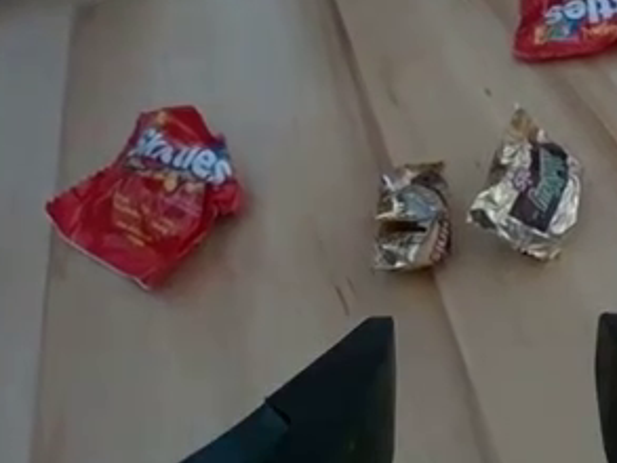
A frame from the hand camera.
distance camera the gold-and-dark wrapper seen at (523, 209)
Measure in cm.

I'd estimate 21.6 cm.

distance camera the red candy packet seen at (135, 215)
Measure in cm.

I'd estimate 25.5 cm.

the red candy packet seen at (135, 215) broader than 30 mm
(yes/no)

yes

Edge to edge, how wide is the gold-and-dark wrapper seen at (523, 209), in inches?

1.2 in

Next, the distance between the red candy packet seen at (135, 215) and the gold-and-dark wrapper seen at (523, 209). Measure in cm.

Roughly 14.3 cm in a straight line.

